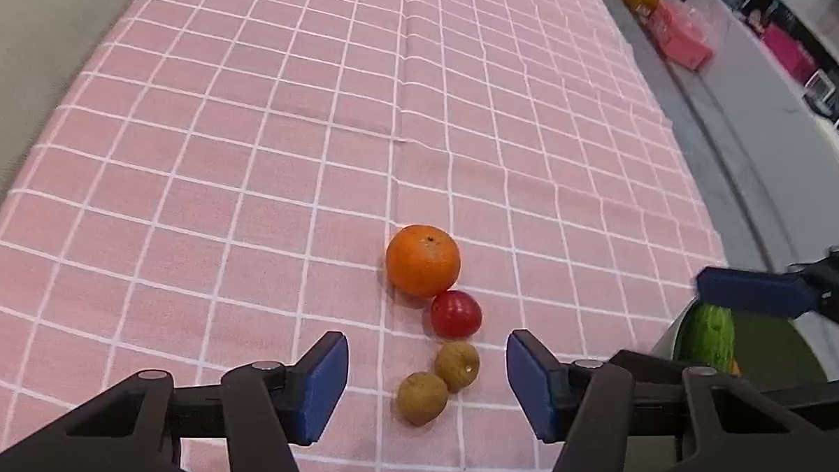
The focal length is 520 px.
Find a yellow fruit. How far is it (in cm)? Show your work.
Location: (457, 362)
Opposite edges: (444, 345), (471, 382)
Apparent size = √((471 - 444)² + (382 - 345)²) = 46 px
True size ≈ 2.5 cm
Depth = focal length × true size / apparent size = 520 × 2.5 / 46 = 28.3 cm
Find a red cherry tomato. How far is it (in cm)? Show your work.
Location: (457, 315)
Opposite edges: (430, 314), (482, 314)
Apparent size = 482 - 430 = 52 px
True size ≈ 2.9 cm
Depth = focal length × true size / apparent size = 520 × 2.9 / 52 = 29.0 cm
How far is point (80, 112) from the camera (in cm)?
29.3
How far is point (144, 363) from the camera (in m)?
0.222
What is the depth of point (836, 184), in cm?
126.3
